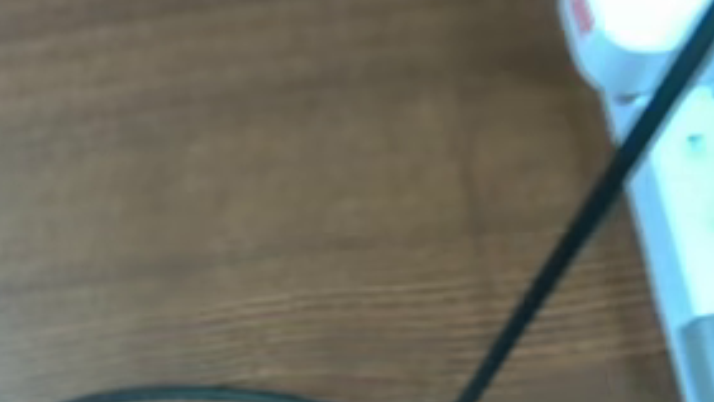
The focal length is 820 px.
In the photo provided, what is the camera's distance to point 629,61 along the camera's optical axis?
242 millimetres

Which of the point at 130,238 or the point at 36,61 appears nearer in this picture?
the point at 130,238

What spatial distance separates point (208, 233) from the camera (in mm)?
267

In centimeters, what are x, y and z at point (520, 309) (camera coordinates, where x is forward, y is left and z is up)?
(25.3, -4.9, -3.3)

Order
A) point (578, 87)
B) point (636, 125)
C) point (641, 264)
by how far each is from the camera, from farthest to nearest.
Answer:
point (578, 87) → point (641, 264) → point (636, 125)

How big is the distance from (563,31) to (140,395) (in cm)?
18.7

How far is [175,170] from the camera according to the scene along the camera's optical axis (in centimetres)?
27.7

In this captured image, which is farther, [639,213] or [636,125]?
[639,213]

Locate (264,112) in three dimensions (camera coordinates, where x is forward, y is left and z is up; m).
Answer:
(0.285, 0.032, 0.030)

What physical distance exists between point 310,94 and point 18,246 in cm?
11.2

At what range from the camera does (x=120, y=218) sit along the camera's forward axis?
0.270m

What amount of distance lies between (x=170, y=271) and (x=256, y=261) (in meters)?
0.028

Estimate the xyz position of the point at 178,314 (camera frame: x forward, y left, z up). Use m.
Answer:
(0.257, 0.057, -0.036)

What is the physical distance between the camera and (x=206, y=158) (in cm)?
27.8

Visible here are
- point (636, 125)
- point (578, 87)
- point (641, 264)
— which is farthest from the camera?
point (578, 87)

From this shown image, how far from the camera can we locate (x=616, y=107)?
0.267 meters

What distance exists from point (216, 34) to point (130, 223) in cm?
7.7

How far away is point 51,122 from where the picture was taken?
285 mm

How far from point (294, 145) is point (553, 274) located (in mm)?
93

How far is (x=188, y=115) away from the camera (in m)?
0.285

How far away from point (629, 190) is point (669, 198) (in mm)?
24

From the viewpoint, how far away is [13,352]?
0.252 m

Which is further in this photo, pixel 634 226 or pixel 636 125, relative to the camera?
pixel 634 226
